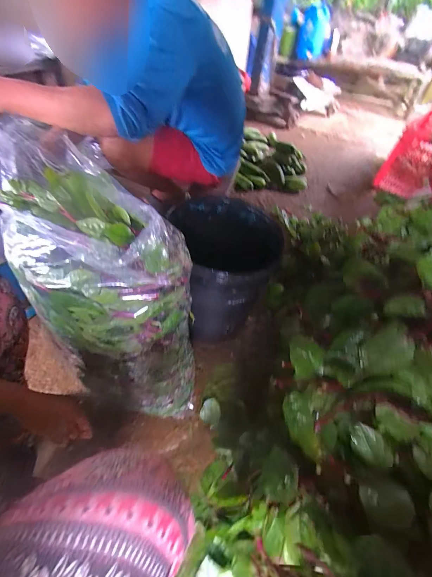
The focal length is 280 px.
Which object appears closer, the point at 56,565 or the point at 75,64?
the point at 56,565

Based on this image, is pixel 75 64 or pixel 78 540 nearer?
pixel 78 540

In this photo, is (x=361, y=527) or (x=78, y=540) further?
(x=361, y=527)

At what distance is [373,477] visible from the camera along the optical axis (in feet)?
1.435

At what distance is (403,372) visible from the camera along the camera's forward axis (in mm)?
447

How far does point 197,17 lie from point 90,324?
718mm

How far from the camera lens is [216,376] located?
0.808 meters

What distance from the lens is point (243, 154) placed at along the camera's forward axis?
158.3cm

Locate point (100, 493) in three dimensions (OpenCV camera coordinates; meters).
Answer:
(-0.108, 0.191, 0.262)

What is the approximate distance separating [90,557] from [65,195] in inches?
21.18

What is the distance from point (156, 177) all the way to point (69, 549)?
102.3 centimetres

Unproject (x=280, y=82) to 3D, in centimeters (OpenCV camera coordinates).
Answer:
(53.0, -169.3, 229.9)

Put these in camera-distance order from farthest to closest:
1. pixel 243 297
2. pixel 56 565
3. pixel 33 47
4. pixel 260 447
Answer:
pixel 33 47 → pixel 243 297 → pixel 260 447 → pixel 56 565

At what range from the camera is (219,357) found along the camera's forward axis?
85.0 centimetres

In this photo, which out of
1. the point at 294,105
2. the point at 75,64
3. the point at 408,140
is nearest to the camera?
the point at 75,64

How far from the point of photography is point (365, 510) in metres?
0.419

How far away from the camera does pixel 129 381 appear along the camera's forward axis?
56.6 cm

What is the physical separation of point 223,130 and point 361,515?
1090 mm

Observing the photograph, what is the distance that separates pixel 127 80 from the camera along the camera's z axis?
2.932 ft

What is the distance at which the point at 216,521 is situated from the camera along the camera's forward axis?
23.54 inches

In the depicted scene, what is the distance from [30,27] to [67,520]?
152.4cm

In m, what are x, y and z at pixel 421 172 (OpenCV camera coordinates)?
(1.202, -0.676, 1.632)

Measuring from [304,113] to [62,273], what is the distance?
2731 mm
